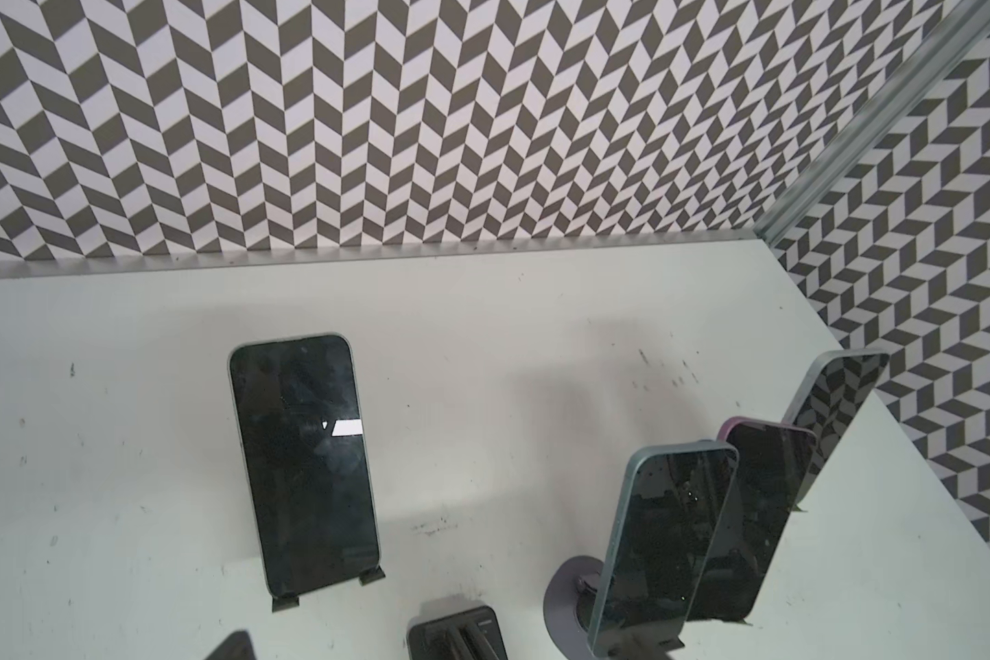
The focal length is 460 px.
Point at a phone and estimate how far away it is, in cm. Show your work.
Pixel: (773, 446)
Opposite edges: (737, 621), (770, 423)
Apparent size = √((770 - 737)² + (621 - 423)²) = 201 px
True size ≈ 14.6 cm
Distance = focal length × true size / apparent size = 460 × 14.6 / 201 = 33.4 cm
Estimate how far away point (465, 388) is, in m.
0.461
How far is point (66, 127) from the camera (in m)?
0.366
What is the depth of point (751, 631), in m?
0.401
